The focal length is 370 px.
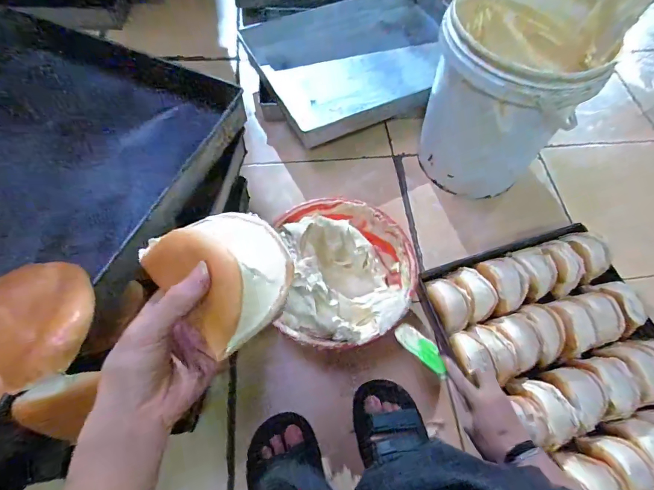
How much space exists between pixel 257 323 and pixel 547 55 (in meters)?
0.827

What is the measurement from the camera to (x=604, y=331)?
65.1 centimetres

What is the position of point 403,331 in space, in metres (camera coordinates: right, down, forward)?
(0.126, 0.141, 0.583)

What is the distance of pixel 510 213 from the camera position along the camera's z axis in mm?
837

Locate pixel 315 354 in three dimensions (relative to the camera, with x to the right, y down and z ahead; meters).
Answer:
(-0.019, 0.206, 0.686)

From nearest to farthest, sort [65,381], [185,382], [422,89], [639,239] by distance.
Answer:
[185,382] < [65,381] < [422,89] < [639,239]

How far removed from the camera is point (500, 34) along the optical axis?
775mm

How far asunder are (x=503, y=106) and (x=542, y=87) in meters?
0.072

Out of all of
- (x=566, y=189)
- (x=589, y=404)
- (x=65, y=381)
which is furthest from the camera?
(x=566, y=189)

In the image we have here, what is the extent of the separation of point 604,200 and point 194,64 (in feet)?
5.108

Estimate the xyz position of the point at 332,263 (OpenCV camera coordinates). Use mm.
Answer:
(12, 38, 713)

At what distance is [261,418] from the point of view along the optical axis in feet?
2.152

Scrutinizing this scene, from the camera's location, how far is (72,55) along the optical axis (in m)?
0.611

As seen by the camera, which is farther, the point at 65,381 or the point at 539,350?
the point at 539,350

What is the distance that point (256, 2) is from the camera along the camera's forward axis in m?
1.140

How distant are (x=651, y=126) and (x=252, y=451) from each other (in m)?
1.322

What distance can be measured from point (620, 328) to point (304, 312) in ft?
1.956

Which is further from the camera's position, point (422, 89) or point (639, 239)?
point (639, 239)

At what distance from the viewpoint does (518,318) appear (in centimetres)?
67.3

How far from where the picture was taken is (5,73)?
1.957 feet

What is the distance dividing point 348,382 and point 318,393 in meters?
0.058

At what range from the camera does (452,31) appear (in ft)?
2.062

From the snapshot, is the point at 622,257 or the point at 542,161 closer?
the point at 542,161
